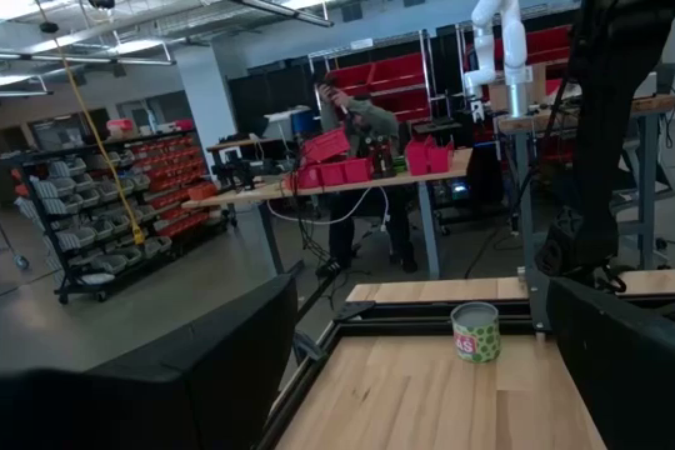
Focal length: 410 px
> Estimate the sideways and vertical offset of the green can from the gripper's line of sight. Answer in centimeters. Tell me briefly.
Jog 9.4 centimetres right and 25.3 centimetres down.
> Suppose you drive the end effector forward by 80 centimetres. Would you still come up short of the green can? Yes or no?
no
